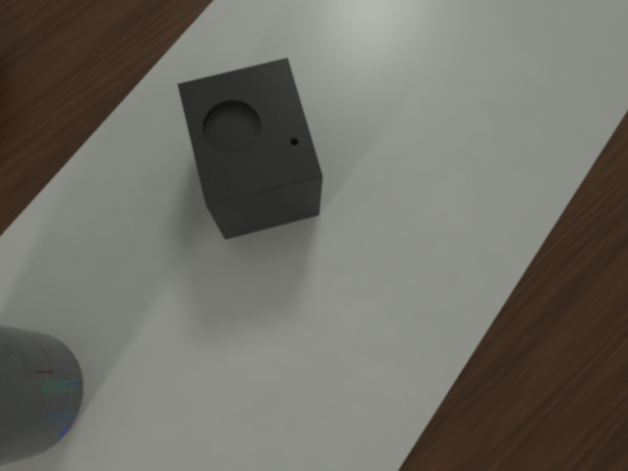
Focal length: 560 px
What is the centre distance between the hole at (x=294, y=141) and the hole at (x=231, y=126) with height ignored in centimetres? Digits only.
3.2
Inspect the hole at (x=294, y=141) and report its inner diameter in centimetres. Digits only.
0.4
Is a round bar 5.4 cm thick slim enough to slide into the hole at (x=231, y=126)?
no
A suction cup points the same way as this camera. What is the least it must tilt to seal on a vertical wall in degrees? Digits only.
75
